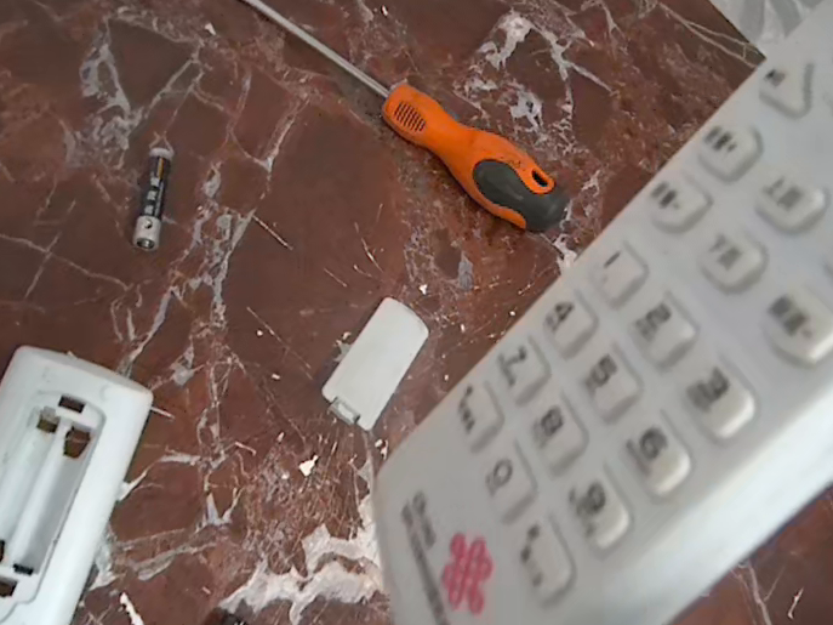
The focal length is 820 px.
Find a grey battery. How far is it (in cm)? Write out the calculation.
Position in the image: (161, 158)
Opposite edges: (144, 250), (161, 146)
Size in the image = √((161 - 144)² + (250 - 146)²) = 105 px
Actual size ≈ 4.4 cm
Distance from the camera = focal length × actual size / size in the image = 820 × 4.4 / 105 = 34.4 cm
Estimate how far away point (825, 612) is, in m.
0.389
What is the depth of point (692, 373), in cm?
10.7
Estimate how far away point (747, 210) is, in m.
0.114
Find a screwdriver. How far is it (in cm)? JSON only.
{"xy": [494, 168], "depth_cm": 39.6}
